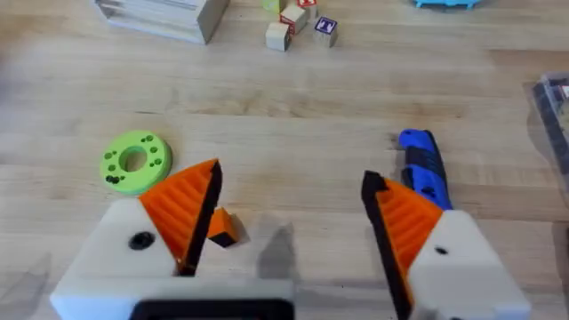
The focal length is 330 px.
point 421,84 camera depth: 19.4 inches
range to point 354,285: 15.1 inches
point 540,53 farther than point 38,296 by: 4.9 inches
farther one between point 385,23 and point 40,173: point 385,23
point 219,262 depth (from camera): 15.6 inches
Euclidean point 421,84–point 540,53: 8.0 inches
